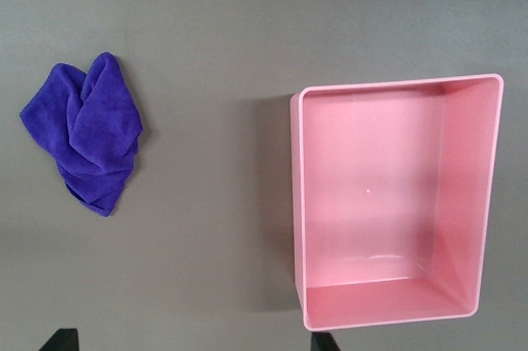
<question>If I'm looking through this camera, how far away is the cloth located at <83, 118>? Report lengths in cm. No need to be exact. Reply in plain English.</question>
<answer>Its depth is about 50 centimetres.</answer>
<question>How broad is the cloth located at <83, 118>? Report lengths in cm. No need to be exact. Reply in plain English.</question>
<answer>About 13 centimetres, judging by the image.</answer>
